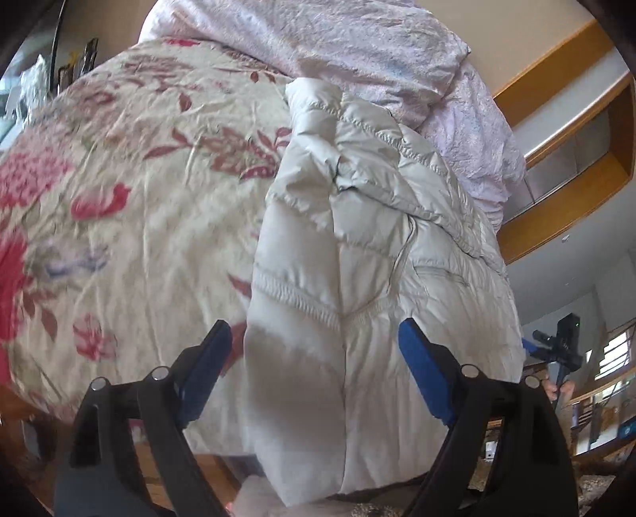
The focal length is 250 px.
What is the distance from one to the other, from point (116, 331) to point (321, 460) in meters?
0.131

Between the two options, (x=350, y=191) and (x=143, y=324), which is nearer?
(x=143, y=324)

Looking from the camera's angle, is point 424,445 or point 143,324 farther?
point 424,445

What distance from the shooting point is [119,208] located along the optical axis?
118mm

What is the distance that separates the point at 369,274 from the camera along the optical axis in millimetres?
187

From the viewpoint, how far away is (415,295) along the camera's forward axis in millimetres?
215

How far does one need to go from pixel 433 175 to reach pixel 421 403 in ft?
0.872

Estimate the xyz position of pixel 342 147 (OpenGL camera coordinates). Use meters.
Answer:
(0.025, 0.112, -0.224)

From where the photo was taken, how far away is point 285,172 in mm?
188

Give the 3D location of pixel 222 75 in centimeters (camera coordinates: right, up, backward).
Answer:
(-13.1, 25.4, -24.5)

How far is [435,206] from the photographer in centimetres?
26.3

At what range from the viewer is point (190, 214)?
0.491ft

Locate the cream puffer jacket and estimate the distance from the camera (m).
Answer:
[358, 247], 0.195 m

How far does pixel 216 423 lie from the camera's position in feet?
0.342

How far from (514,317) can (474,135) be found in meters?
0.475

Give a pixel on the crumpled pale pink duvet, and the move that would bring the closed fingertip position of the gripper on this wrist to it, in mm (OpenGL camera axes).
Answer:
[358,52], offset (80, 434, -206)

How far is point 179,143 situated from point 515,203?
76.66 inches

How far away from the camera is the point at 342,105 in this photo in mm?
249

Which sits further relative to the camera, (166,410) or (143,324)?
(143,324)
